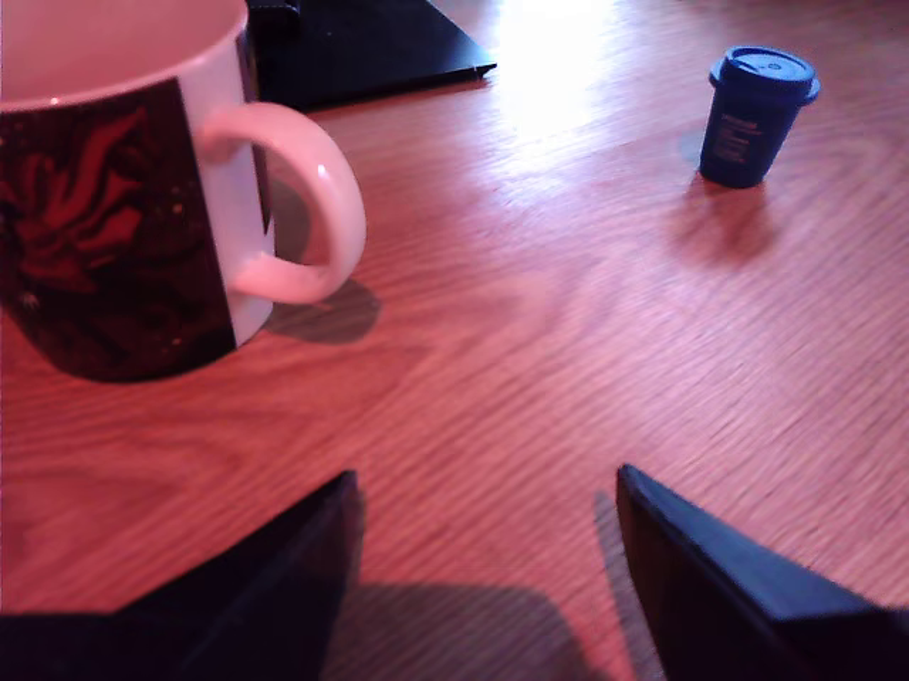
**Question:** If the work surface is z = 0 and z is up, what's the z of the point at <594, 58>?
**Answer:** Its height is 0.0 cm.

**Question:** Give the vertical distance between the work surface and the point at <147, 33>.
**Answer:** Its height is 6.4 cm.

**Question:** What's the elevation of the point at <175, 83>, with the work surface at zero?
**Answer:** Its height is 7.6 cm.

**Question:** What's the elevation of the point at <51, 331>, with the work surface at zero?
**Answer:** It's 2.1 cm up.

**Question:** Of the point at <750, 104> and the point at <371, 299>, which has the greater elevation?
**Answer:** It's the point at <750, 104>.

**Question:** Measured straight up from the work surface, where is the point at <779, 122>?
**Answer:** It's 2.8 cm up.

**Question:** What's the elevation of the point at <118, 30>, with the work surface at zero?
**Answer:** Its height is 6.4 cm.

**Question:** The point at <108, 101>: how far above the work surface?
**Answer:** It's 7.7 cm up.

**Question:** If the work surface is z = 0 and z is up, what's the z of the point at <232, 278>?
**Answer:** Its height is 2.7 cm.

